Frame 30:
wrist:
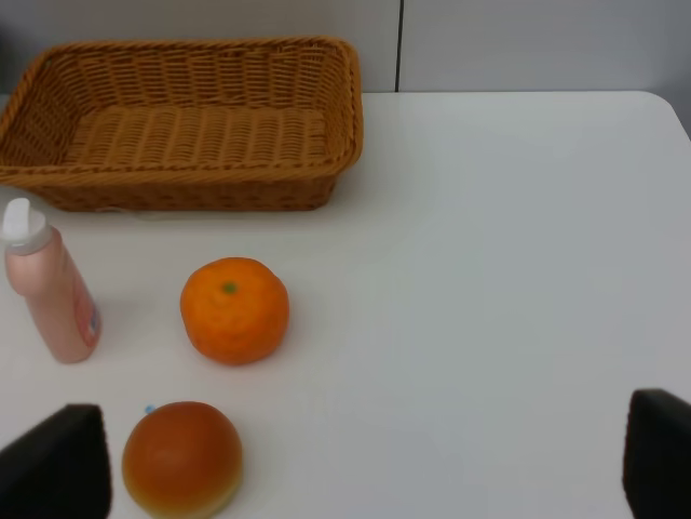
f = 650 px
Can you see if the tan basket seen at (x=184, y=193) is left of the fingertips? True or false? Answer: True
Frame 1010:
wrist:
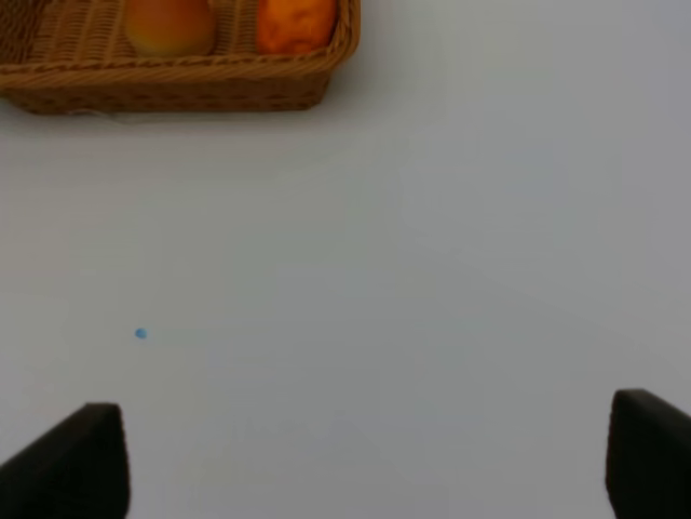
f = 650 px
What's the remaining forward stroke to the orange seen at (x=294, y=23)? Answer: 0.373 metres forward.
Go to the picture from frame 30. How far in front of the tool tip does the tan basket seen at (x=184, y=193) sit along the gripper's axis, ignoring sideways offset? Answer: Something like 0.394 metres.
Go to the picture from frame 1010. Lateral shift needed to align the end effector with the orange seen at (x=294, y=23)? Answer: Looks like 0.037 metres to the left.
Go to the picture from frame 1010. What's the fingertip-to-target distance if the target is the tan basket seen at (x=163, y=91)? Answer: approx 0.391 metres
